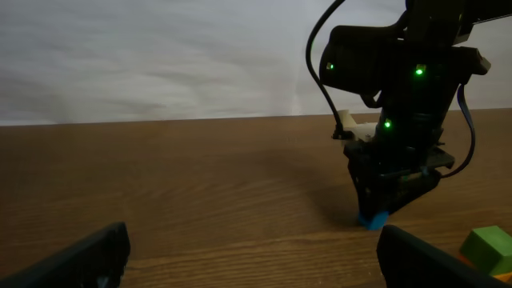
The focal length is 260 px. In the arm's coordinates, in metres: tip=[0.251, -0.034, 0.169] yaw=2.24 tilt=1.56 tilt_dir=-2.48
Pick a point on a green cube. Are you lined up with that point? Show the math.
Green cube: pixel (486, 249)
Spot straight below the gripper: below the image
Error right in the image ≈ 0.193 m
Error up in the image ≈ 0.091 m
Image right, in the arm's axes = (cos(yaw), sin(yaw)) = (cos(2.24), sin(2.24)) = (-0.620, 0.784)
Image up, in the arm's axes = (-sin(yaw), cos(yaw)) = (-0.784, -0.620)
Move = error right × image right + error up × image up = 0.193 × (-0.620, 0.784) + 0.091 × (-0.784, -0.620) = (-0.191, 0.095) m
New position = tip + move = (0.251, -0.034) + (-0.191, 0.095) = (0.060, 0.061) m
Length of the move = √((-0.191)² + 0.095²) = 0.213 m
Lined up (within 0.02 m)? 0.213 ≥ 0.02, so no
